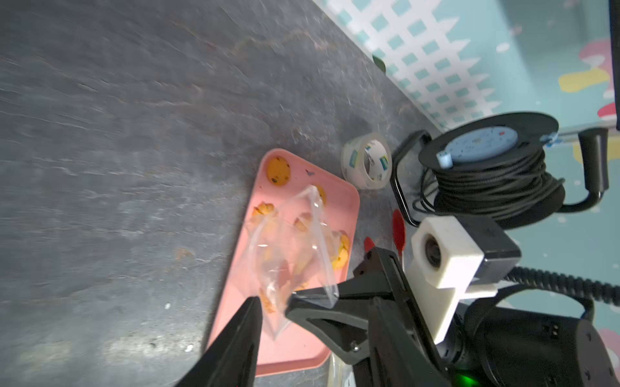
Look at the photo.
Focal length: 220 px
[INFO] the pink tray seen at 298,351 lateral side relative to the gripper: left
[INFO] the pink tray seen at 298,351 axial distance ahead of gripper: 14 centimeters
